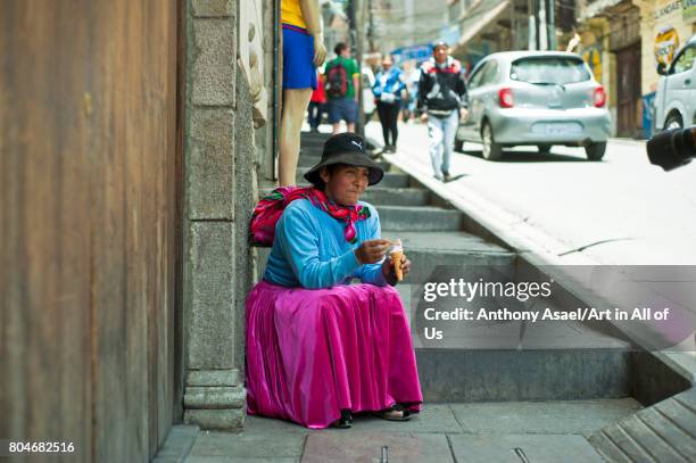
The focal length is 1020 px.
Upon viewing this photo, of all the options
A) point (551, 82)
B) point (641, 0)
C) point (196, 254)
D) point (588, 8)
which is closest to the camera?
point (196, 254)

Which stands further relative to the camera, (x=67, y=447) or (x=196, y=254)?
(x=196, y=254)

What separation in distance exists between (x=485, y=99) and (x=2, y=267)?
1327 cm

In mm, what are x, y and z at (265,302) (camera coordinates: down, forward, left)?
(326, 4738, 381)

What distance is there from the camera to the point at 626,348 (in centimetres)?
509

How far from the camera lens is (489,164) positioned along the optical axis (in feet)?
45.1

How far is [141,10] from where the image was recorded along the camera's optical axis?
10.6 ft

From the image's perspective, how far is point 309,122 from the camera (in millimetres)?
18016

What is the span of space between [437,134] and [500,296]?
5.42m

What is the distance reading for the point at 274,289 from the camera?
15.6ft

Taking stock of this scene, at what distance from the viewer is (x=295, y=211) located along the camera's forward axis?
461 cm

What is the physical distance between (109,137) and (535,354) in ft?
9.52

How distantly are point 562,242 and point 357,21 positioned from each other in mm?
9045

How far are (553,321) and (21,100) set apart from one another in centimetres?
404

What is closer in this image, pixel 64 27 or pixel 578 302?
pixel 64 27

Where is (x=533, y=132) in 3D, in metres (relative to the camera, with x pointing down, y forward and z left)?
(-1.36, 14.12, -2.56)

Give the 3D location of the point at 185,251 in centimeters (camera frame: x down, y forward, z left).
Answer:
(9, 428, 68)

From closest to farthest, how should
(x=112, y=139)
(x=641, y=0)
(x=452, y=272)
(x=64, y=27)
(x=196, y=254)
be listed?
(x=64, y=27) < (x=112, y=139) < (x=196, y=254) < (x=452, y=272) < (x=641, y=0)

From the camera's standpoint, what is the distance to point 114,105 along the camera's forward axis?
111 inches

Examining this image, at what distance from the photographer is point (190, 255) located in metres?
4.29

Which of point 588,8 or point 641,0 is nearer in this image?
point 641,0

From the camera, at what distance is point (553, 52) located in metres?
14.7

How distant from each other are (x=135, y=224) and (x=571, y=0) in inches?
1069
